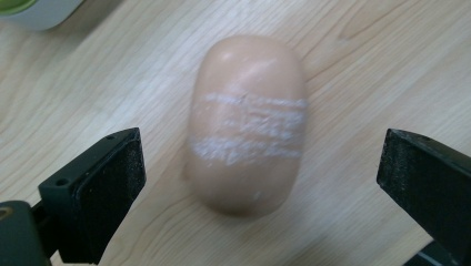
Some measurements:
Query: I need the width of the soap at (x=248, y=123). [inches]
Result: 2.1 inches
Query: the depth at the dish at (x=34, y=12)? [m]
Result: 0.108 meters
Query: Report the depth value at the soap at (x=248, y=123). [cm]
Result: 10.7 centimeters
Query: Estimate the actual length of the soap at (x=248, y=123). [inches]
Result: 3.4 inches
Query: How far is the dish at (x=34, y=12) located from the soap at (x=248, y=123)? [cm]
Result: 10.8 centimeters
